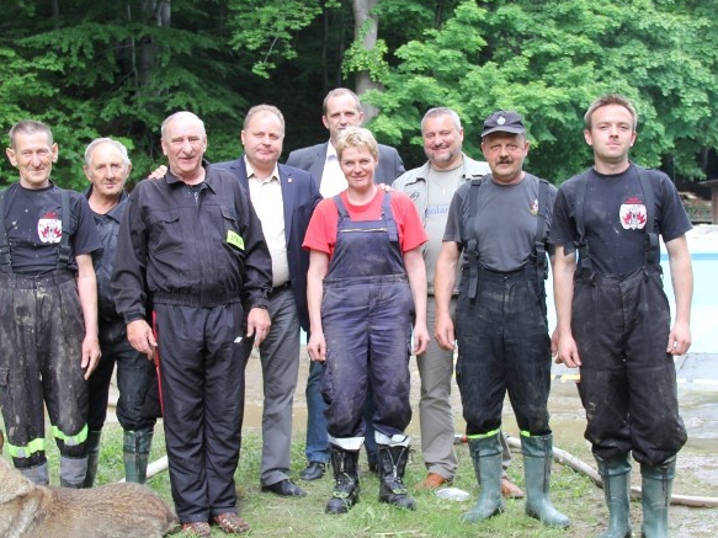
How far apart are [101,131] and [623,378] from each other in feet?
64.9

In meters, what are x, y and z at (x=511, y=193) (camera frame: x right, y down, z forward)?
(0.71, -0.35, 4.36)

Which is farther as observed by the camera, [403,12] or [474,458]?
[403,12]

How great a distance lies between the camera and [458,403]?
715cm

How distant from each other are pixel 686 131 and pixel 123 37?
1373 centimetres

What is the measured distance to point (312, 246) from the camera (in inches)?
180

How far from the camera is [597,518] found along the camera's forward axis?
14.3 ft

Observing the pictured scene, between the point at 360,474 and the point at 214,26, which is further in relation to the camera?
the point at 214,26

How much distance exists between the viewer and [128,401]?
15.1 feet

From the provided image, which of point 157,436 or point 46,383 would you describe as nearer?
point 46,383

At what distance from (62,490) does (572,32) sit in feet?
62.6

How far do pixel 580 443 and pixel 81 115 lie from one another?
17.7m

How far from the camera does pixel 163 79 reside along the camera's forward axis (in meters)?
21.5

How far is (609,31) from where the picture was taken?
21856mm

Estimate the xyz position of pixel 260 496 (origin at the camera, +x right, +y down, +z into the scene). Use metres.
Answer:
(-0.51, 1.17, 4.83)

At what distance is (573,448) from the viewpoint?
18.8 feet

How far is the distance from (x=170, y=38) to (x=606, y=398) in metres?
19.3

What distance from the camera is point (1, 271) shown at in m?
4.40

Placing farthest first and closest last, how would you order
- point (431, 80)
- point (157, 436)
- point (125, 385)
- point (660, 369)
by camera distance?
point (431, 80) → point (157, 436) → point (125, 385) → point (660, 369)

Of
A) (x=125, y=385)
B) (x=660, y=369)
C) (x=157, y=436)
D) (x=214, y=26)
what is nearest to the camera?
(x=660, y=369)

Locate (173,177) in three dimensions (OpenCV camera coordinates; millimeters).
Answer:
(-854, -419, 4325)

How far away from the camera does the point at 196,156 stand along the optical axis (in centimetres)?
426

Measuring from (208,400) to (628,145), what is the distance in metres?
2.19
